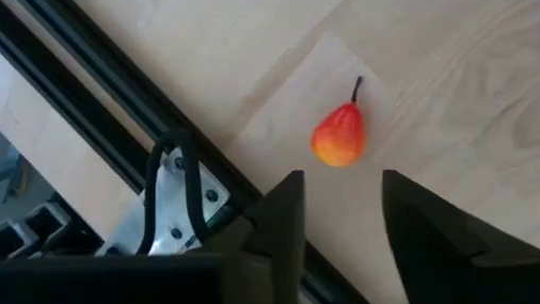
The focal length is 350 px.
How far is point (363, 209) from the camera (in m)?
0.215
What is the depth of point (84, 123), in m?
0.250
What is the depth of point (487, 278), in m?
0.052
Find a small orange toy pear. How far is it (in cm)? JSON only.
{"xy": [338, 138], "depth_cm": 18.3}
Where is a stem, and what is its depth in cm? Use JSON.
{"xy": [360, 80], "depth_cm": 18.8}
